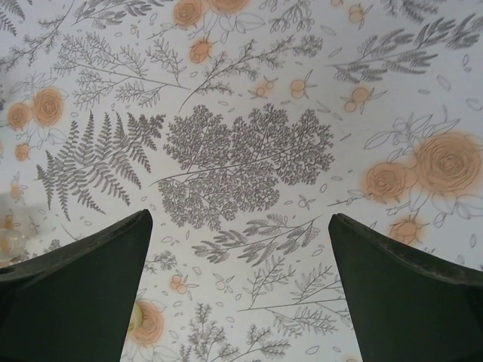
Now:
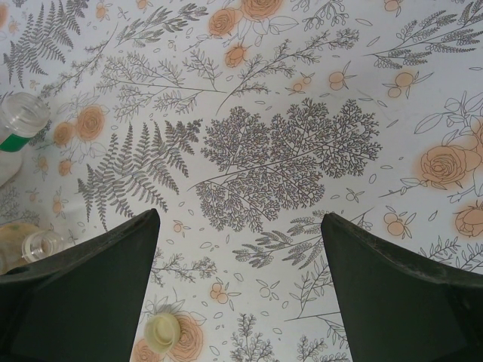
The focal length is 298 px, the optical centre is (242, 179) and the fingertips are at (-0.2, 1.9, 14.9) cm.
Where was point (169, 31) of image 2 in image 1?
[131, 14]
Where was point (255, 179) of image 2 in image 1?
[215, 180]
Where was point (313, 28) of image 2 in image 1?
[279, 30]
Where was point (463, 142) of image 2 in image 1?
[404, 161]
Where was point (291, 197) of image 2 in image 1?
[248, 200]
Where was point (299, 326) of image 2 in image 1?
[250, 316]
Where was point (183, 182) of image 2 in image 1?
[146, 178]
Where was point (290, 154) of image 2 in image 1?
[250, 158]
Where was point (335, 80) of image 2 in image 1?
[296, 88]
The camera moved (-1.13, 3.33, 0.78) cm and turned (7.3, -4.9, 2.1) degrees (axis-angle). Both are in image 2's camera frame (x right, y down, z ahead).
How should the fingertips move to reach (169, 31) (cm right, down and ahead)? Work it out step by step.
In image 1: (131, 14)
Lens distortion: small
Corrected for the turn = (131, 14) rotated by (-7.3, 4.9, -2.1) degrees = (160, 68)
Parallax in y = 68 - 31 = 37 px
Pixels from centre = 68 - 179 = -111 px
Depth = (focal length * move down - pixels from centre * move ahead) / parallax = (298 * 3.33 - (-111) * 0.78) / 37 = (992.34 - (-86.58)) / 37 = 1078.92 / 37 = 29.2 cm
Right of the camera: about -7.3 cm
Down from the camera: about -14.7 cm
Offset = (right, down, depth) - fingertips = (-7.3, -14.7, 29.2) - (-0.2, 1.9, 14.9) = (-7.1, -16.6, 14.3) cm
Would closing now pinch that exact spot? no
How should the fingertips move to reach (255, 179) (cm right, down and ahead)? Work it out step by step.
In image 1: (215, 180)
Lens distortion: small
Corrected for the turn = (215, 180) rotated by (-7.3, 4.9, -2.1) degrees = (241, 219)
Parallax in y = 219 - 179 = 40 px
Pixels from centre = 219 - 179 = 40 px
Depth = (focal length * move down - pixels from centre * move ahead) / parallax = (298 * 3.33 - 40 * 0.78) / 40 = (992.34 - 31.2) / 40 = 961.14 / 40 = 24.0 cm
Right of the camera = (x - centre x) * depth / focal length = (255 - 242) * 24.0 / 298 = 1.0 cm
Down from the camera = (y - centre y) * depth / focal length = (179 - 179) * 24.0 / 298 = 0.0 cm
Offset = (right, down, depth) - fingertips = (1.0, 0.0, 24.0) - (-0.2, 1.9, 14.9) = (1.2, -1.9, 9.1) cm
Would closing now pinch that exact spot? no
